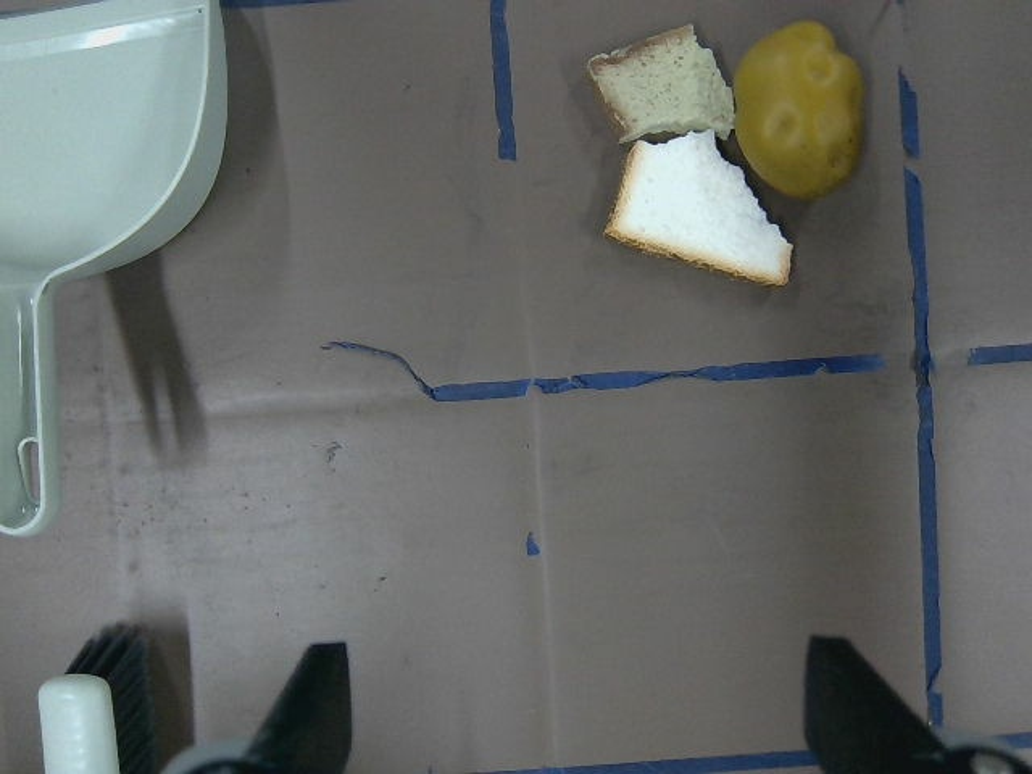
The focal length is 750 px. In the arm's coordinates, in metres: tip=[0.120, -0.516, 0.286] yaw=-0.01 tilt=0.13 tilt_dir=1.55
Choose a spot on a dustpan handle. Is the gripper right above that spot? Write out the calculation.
Dustpan handle: pixel (26, 313)
Spot straight below the gripper: (541, 491)
Offset right in the image ≈ -0.261 m
Offset up in the image ≈ 0.104 m
Image right, in the arm's axes = (cos(yaw), sin(yaw)) = (cos(-0.01), sin(-0.01)) = (1.000, -0.010)
Image up, in the arm's axes = (-sin(yaw), cos(yaw)) = (0.010, 1.000)
Move = offset right × image right + offset up × image up = -0.261 × (1.000, -0.010) + 0.104 × (0.010, 1.000) = (-0.260, 0.107) m
New position = tip + move = (0.120, -0.516) + (-0.260, 0.107) = (-0.140, -0.409) m
Length of the move = √((-0.260)² + 0.107²) = 0.281 m
Lined up (within 0.02 m)? 0.281 ≥ 0.02, so no
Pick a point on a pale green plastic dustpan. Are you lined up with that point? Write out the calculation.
Pale green plastic dustpan: pixel (113, 84)
Spot straight below the gripper: (541, 491)
Offset right in the image ≈ -0.244 m
Offset up in the image ≈ 0.244 m
Image right, in the arm's axes = (cos(yaw), sin(yaw)) = (cos(-0.01), sin(-0.01)) = (1.000, -0.010)
Image up, in the arm's axes = (-sin(yaw), cos(yaw)) = (0.010, 1.000)
Move = offset right × image right + offset up × image up = -0.244 × (1.000, -0.010) + 0.244 × (0.010, 1.000) = (-0.242, 0.246) m
New position = tip + move = (0.120, -0.516) + (-0.242, 0.246) = (-0.122, -0.270) m
Length of the move = √((-0.242)² + 0.246²) = 0.345 m
Lined up (within 0.02 m)? 0.345 ≥ 0.02, so no
